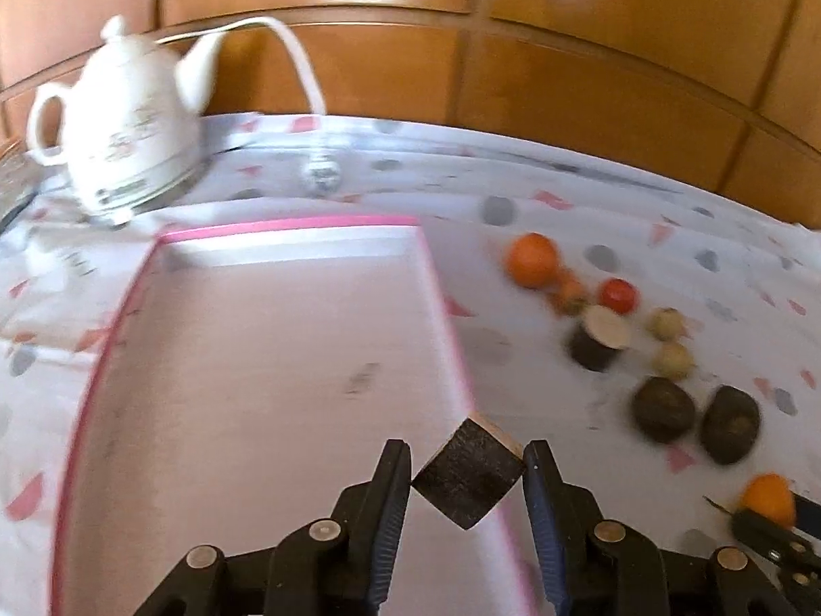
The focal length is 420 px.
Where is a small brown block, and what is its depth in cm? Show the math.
Position in the image: (477, 466)
Edge pixels: (443, 446), (502, 498)
Span in pixels = √((502 - 443)² + (498 - 446)²) = 79 px
Actual span ≈ 2.2 cm
Distance from the camera = focal length × actual span / span in pixels = 420 × 2.2 / 79 = 11.7 cm
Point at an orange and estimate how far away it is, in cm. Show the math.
Position in the image: (533, 256)
Edge pixels: (525, 287), (541, 235)
Span in pixels = √((541 - 525)² + (287 - 235)²) = 54 px
Actual span ≈ 3.8 cm
Distance from the camera = focal length × actual span / span in pixels = 420 × 3.8 / 54 = 29.6 cm
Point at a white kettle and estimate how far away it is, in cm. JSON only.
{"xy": [150, 155], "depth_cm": 26.3}
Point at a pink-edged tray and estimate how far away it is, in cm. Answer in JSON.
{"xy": [263, 359], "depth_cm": 20.7}
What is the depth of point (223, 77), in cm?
35.0
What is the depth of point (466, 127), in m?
0.439
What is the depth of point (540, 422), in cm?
21.6
